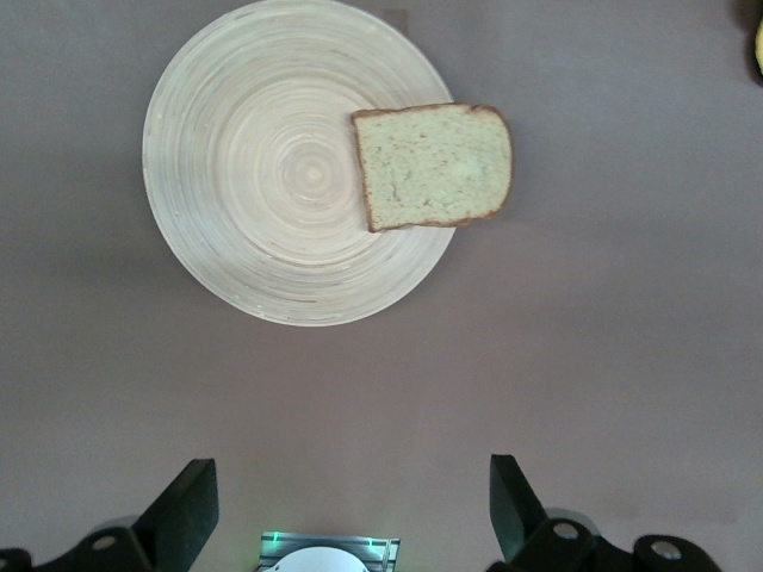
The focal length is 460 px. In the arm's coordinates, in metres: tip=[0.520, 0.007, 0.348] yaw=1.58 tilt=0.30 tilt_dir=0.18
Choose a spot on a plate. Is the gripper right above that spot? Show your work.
Plate: at (253, 172)
Going straight down, the gripper lands at: (357, 229)
Offset right in the image ~ -0.101 m
Offset up in the image ~ 0.061 m
Image right, in the arm's axes = (cos(yaw), sin(yaw)) = (cos(1.58), sin(1.58)) = (-0.009, 1.000)
Image up, in the arm's axes = (-sin(yaw), cos(yaw)) = (-1.000, -0.009)
Move = offset right * image right + offset up * image up = -0.101 * (-0.009, 1.000) + 0.061 * (-1.000, -0.009) = (-0.060, -0.102) m
New position = tip + move = (0.520, 0.007) + (-0.060, -0.102) = (0.460, -0.095) m
Distance to move = sqrt((-0.060)**2 + (-0.102)**2) = 0.118 m
Lined up (within 0.02 m)? 0.118 >= 0.02, so no
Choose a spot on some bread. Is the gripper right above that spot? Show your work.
Bread: at (435, 161)
Going straight down, the gripper lands at: (357, 229)
Offset right in the image ~ 0.075 m
Offset up in the image ~ 0.071 m
Image right, in the arm's axes = (cos(yaw), sin(yaw)) = (cos(1.58), sin(1.58)) = (-0.009, 1.000)
Image up, in the arm's axes = (-sin(yaw), cos(yaw)) = (-1.000, -0.009)
Move = offset right * image right + offset up * image up = 0.075 * (-0.009, 1.000) + 0.071 * (-1.000, -0.009) = (-0.072, 0.074) m
New position = tip + move = (0.520, 0.007) + (-0.072, 0.074) = (0.448, 0.081) m
Distance to move = sqrt((-0.072)**2 + 0.074**2) = 0.103 m
Lined up (within 0.02 m)? 0.103 >= 0.02, so no
